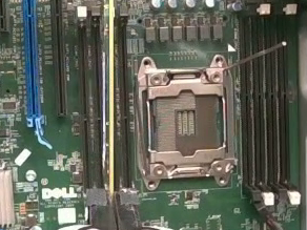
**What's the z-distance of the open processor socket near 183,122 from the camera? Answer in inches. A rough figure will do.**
13

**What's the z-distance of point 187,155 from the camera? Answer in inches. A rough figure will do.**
13

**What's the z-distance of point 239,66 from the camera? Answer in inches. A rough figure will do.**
13

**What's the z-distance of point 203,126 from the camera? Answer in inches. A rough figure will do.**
13

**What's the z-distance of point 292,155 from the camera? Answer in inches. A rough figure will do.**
14

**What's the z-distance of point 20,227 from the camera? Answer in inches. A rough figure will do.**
13

